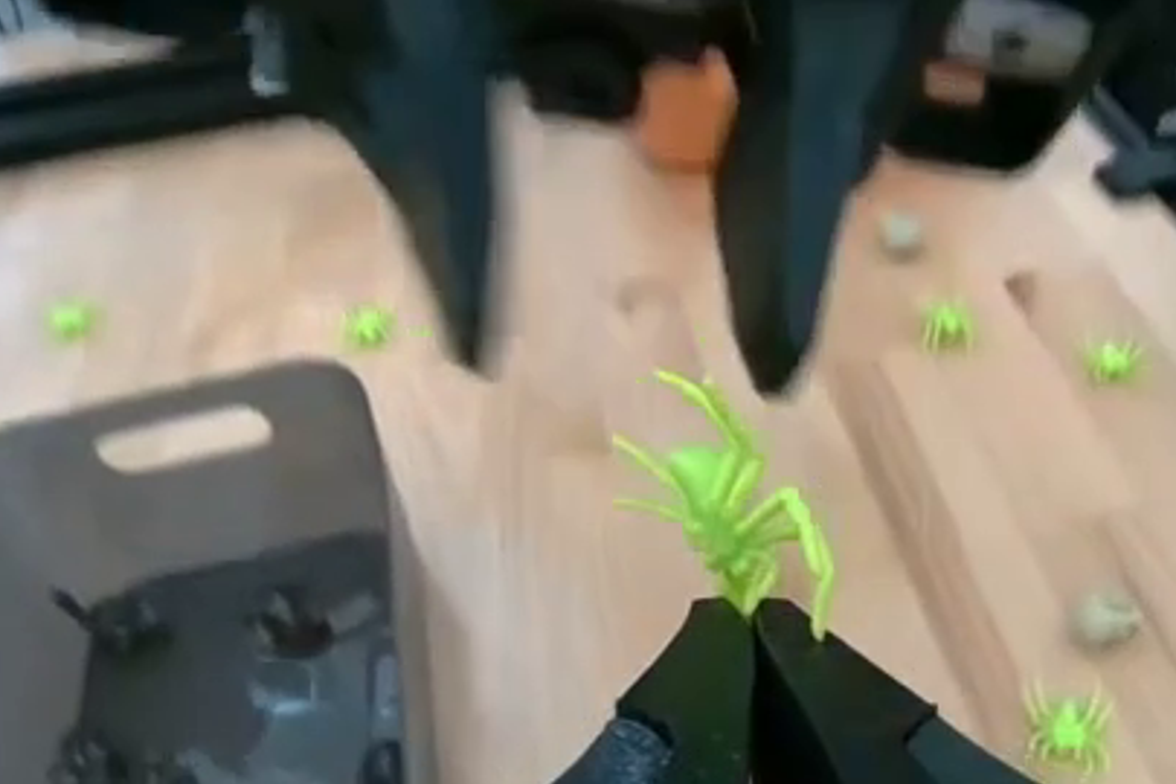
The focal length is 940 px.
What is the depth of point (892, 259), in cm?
43.7
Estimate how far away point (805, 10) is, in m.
0.128
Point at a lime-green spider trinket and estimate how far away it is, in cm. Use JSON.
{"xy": [1072, 721], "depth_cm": 29.2}
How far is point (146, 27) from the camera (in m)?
0.154
